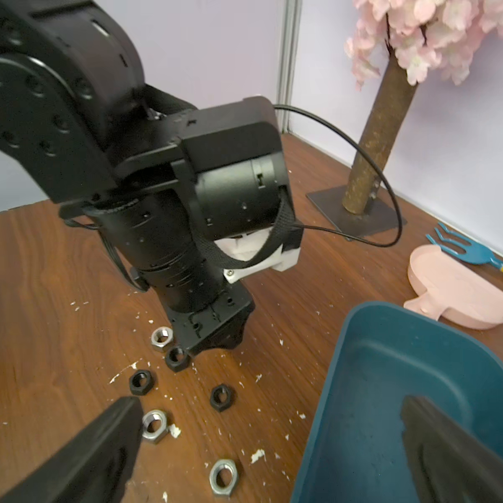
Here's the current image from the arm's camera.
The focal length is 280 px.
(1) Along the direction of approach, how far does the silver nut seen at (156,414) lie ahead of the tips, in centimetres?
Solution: It's 12.3 centimetres.
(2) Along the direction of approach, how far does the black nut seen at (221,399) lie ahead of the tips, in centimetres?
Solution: It's 14.6 centimetres.
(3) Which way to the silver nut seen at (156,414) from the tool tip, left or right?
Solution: I'm going with left.
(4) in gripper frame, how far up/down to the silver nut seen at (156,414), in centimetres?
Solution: Shift 17.3 centimetres down.
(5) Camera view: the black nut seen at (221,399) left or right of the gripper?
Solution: For the black nut seen at (221,399), it's left.
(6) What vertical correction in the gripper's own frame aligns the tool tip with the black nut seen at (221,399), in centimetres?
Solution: Go 18.0 centimetres down.
